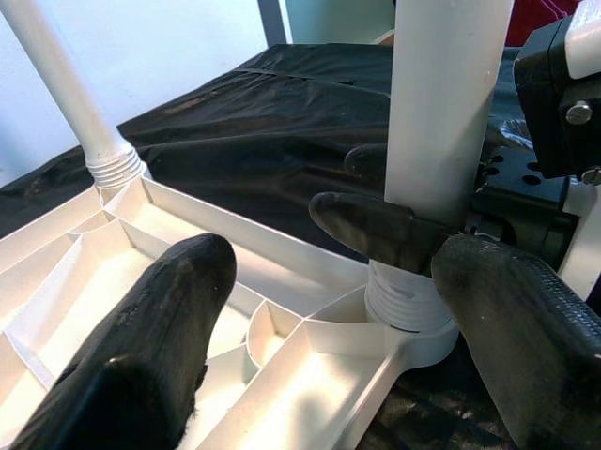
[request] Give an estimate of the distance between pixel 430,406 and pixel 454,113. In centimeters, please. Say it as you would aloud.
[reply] Seventeen centimetres.
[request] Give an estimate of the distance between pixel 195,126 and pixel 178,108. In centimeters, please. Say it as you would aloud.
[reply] Eleven centimetres.
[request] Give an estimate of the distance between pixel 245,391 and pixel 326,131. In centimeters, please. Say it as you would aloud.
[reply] Thirty-seven centimetres.
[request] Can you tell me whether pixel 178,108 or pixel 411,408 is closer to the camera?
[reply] Pixel 411,408.
